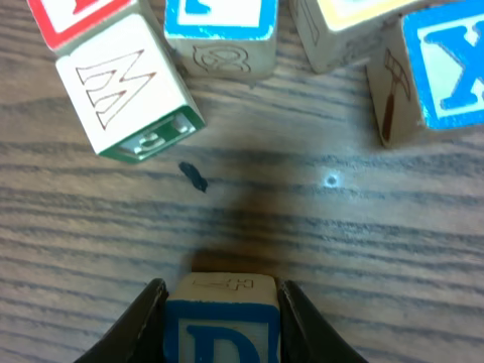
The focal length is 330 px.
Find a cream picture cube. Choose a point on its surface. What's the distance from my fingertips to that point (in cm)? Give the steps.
Where the fingertips would meet: at (220, 300), depth ≈ 9.5 cm
Cream picture cube: at (220, 30), depth ≈ 8.5 cm
Forward = object depth - fingertip depth = 8.5 - 9.5 = -1.0 cm
Right of the fingertips ≈ 0.0 cm
Down from the fingertips ≈ -7.4 cm
Straight-line distance = sqrt(forward^2 + right^2 + down^2) = sqrt((-1.0)^2 + 0.0^2 + (-7.4)^2) = 7.5 cm
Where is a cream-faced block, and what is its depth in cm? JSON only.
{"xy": [133, 102], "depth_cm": 8.7}
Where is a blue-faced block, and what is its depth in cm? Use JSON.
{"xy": [458, 67], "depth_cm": 7.5}
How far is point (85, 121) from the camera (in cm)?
8.9
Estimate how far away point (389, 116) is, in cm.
9.5
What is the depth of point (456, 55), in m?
0.07
